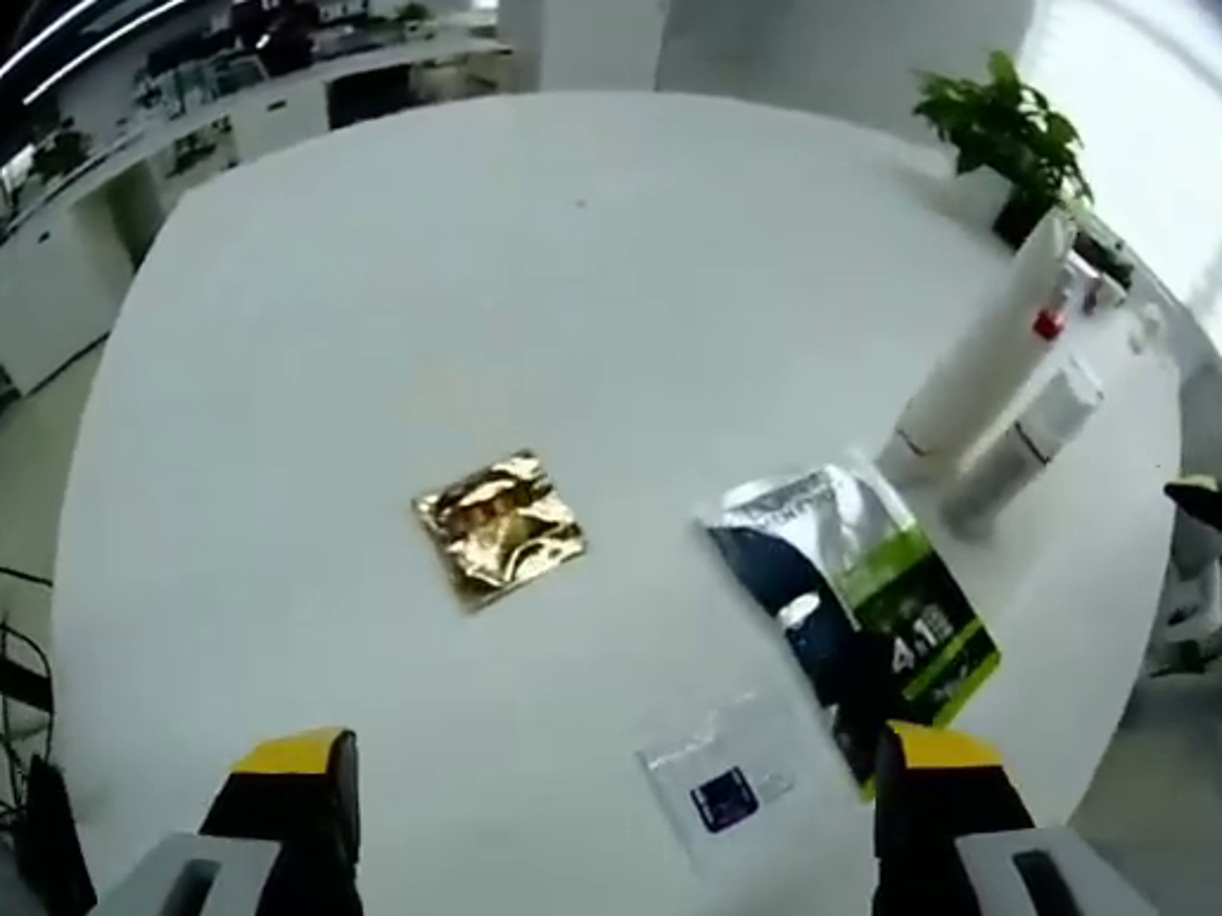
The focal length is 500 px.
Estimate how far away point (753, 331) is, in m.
0.317
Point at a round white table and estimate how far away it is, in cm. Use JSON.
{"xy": [506, 245], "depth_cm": 34.7}
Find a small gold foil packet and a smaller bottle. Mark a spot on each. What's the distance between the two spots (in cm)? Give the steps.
Small gold foil packet: pixel (499, 528), depth: about 22.3 cm
Smaller bottle: pixel (1028, 435), depth: about 17.7 cm
Gap in the image plane: about 25.8 cm
Depth gap = 22.3 - 17.7 = 4.6 cm
Total distance = sqrt(gap in the image plane^2 + depth gap^2) = sqrt(25.8^2 + 4.6^2) = 26.2 cm
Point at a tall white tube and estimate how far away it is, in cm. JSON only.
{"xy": [981, 352], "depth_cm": 17.2}
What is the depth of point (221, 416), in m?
0.242
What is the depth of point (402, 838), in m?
0.152
